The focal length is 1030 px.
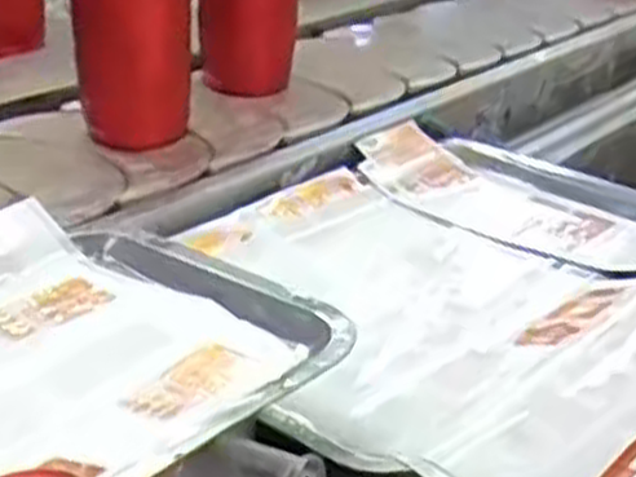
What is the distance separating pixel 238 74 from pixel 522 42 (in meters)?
0.326

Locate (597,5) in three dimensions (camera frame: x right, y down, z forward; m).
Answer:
(0.370, -0.308, 1.340)

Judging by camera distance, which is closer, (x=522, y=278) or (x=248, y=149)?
(x=522, y=278)

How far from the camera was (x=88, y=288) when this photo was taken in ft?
1.726

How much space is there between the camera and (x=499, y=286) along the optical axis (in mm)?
619

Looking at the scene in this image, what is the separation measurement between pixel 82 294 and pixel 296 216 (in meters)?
0.188

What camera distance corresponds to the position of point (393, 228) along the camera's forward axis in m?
0.689

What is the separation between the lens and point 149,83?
2.456ft

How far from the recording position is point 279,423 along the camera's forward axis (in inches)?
18.13

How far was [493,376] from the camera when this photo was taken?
1.697 feet

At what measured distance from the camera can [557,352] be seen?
52.5 cm

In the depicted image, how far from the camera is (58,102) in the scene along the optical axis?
81.3 centimetres

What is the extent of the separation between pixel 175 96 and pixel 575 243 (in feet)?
1.009

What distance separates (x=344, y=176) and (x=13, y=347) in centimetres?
30.3

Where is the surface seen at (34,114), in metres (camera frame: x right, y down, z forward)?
(-0.211, -0.093, 0.801)

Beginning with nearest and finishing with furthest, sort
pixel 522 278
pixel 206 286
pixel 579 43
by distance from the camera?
1. pixel 206 286
2. pixel 522 278
3. pixel 579 43

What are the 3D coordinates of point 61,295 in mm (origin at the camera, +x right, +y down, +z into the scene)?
(-124, 28, 519)

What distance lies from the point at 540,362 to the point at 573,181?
238 millimetres

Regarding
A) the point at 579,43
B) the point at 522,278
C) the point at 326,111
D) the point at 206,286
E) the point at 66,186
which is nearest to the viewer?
the point at 206,286

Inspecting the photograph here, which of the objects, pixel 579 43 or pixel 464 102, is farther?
pixel 579 43

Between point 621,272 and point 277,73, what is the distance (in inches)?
14.64

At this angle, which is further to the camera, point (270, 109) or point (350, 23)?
point (350, 23)

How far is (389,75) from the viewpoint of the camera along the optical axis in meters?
0.902
